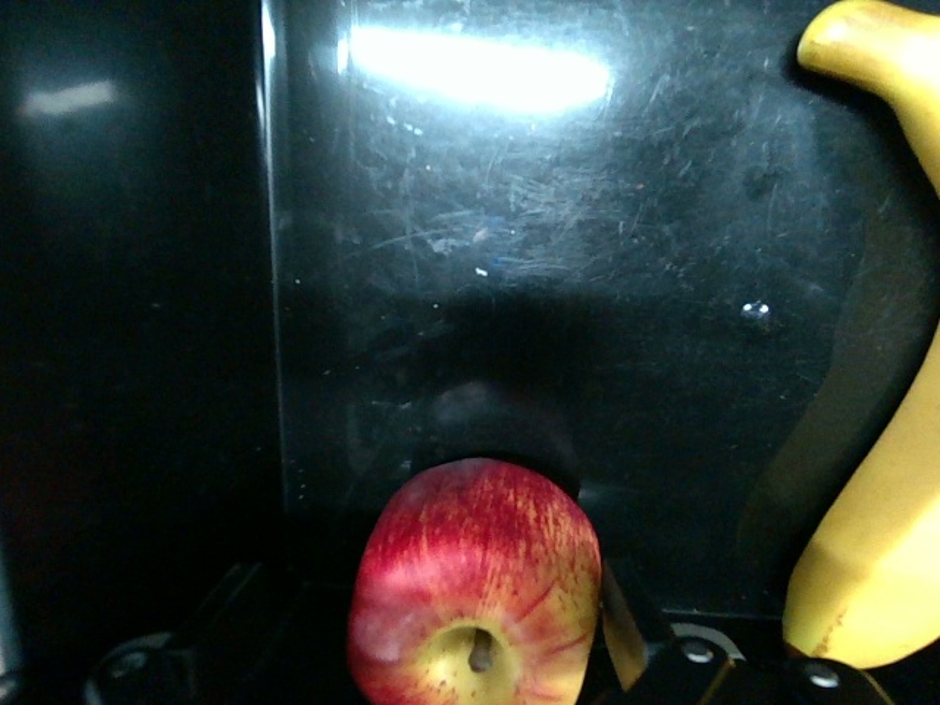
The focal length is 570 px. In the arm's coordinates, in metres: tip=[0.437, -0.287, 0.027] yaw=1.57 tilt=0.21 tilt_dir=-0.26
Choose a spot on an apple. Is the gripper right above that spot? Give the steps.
Apple: at (476, 586)
Spot straight below the gripper: (438, 574)
Gap right in the image ~ 0.013 m
Gap up in the image ~ 0.017 m (measured in the arm's xy plane; from this camera angle, the point appears below the landing spot)
Image right, in the arm's axes = (cos(yaw), sin(yaw)) = (cos(1.57), sin(1.57)) = (0.001, 1.000)
Image up, in the arm's axes = (-sin(yaw), cos(yaw)) = (-1.000, 0.001)
Move = gap right * image right + gap up * image up = 0.013 * (0.001, 1.000) + 0.017 * (-1.000, 0.001) = (-0.017, 0.013) m
Target = tip + move = (0.437, -0.287) + (-0.017, 0.013) = (0.420, -0.274) m
Distance to move = sqrt((-0.017)**2 + 0.013**2) = 0.021 m
Lined up (within 0.02 m)? 0.021 >= 0.02, so no
